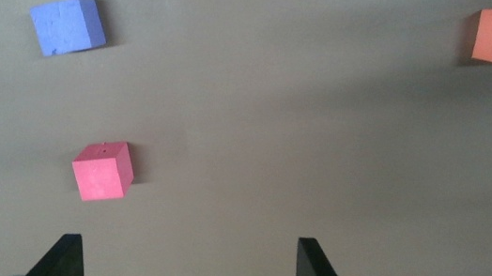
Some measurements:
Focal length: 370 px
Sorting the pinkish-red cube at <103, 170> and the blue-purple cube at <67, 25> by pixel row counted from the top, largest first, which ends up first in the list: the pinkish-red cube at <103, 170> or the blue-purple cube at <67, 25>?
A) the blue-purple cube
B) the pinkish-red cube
B)

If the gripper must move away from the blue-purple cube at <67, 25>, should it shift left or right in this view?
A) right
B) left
A)

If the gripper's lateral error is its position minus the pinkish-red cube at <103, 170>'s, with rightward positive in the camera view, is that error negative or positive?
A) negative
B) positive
B)

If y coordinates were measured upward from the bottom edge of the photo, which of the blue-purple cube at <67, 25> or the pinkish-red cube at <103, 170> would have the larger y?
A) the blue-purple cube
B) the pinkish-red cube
A)

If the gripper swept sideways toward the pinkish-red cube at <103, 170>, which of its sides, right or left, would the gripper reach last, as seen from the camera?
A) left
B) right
A)

